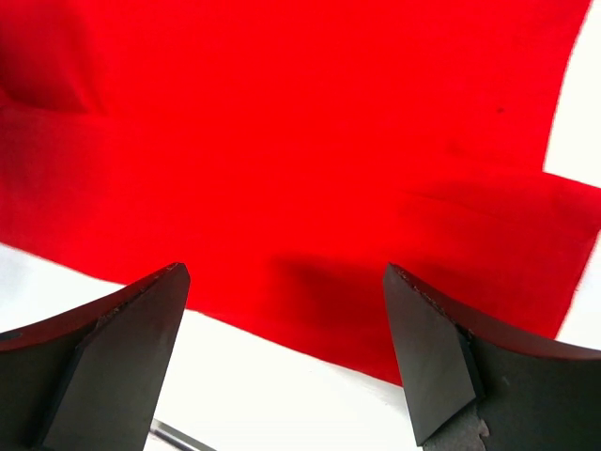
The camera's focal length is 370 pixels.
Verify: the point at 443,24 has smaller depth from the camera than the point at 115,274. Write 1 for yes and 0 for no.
1
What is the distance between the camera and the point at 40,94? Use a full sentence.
The camera's distance to the point at 40,94 comes out to 27.0 cm.
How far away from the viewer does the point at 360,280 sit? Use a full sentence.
The z-distance from the camera to the point at 360,280 is 20.8 cm.
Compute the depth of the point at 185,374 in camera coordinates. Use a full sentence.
Looking through the camera, the point at 185,374 is about 28.4 cm away.
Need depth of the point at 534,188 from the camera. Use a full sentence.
Seen from the camera, the point at 534,188 lies at a depth of 16.5 cm.
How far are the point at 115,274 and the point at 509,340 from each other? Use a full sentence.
Taking depth into account, the point at 115,274 and the point at 509,340 are 28.1 cm apart.
